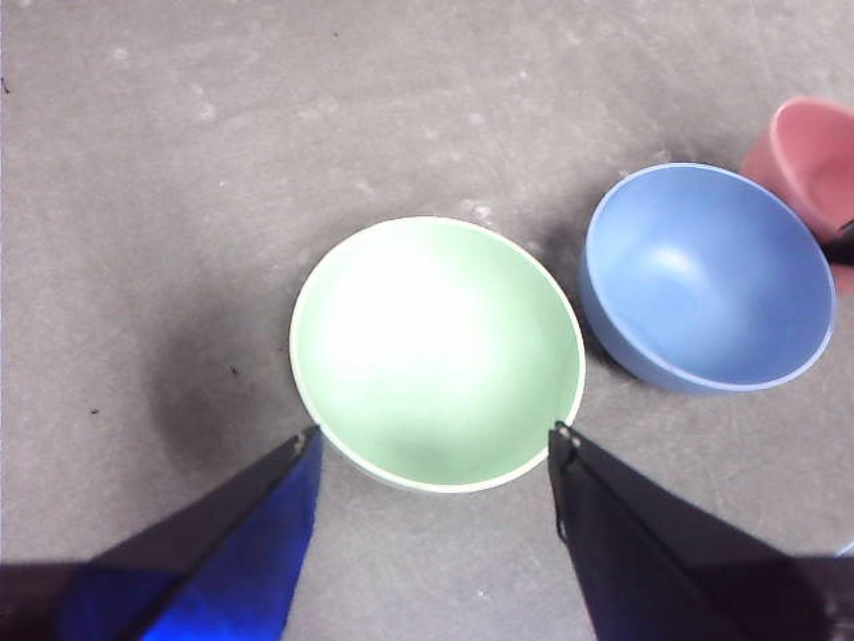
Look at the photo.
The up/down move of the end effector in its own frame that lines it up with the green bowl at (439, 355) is 8.0 cm down.
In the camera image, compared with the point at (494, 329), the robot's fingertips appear lower.
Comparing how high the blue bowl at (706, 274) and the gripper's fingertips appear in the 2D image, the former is higher.
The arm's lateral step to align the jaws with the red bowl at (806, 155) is 26.3 cm to the right.
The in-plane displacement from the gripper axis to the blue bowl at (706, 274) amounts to 19.0 cm to the right and 4.8 cm down.
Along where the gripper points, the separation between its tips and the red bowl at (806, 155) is 33.3 cm.
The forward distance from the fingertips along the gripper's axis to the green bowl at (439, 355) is 23.0 cm.
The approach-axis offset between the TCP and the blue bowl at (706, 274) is 29.9 cm.
